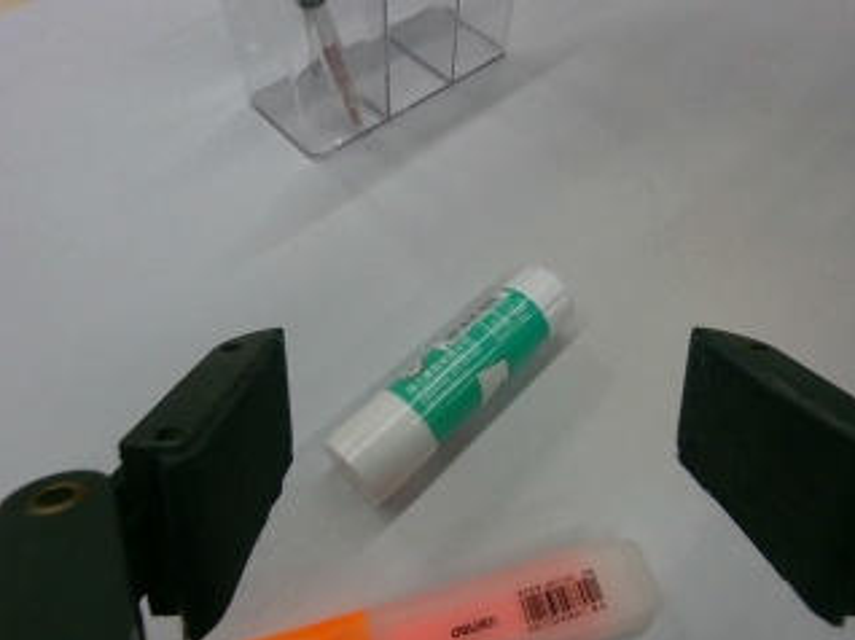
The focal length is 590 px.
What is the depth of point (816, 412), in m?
0.064
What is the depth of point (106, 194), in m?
0.249
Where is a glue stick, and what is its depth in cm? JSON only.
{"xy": [407, 420], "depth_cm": 17.5}
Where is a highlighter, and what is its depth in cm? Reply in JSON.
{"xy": [574, 598], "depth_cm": 16.0}
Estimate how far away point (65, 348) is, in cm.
21.0
